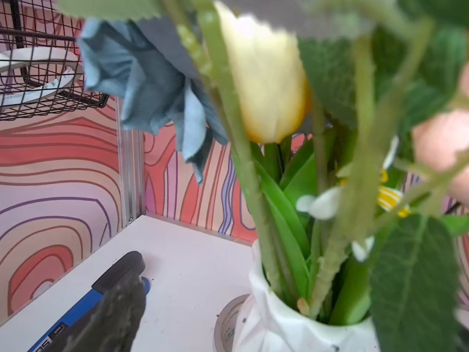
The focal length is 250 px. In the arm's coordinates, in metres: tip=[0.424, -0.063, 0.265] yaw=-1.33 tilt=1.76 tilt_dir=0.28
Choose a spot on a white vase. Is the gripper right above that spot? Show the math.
White vase: at (282, 343)
Going straight down, the gripper lands at: (262, 289)
Offset right in the image ≈ 0.014 m
Offset up in the image ≈ 0.006 m (measured parallel to the ground, though from here the point appears below the landing spot)
Image right, in the arm's axes = (cos(yaw), sin(yaw)) = (cos(-1.33), sin(-1.33)) = (0.238, -0.971)
Image up, in the arm's axes = (-sin(yaw), cos(yaw)) = (0.971, 0.238)
Move = offset right * image right + offset up * image up = 0.014 * (0.238, -0.971) + 0.006 * (0.971, 0.238) = (0.009, -0.012) m
Target = tip + move = (0.424, -0.063) + (0.009, -0.012) = (0.433, -0.075) m
Distance to move = sqrt(0.009^2 + (-0.012)^2) = 0.015 m
Lined up (within 0.02 m)? 0.015 < 0.02, so yes
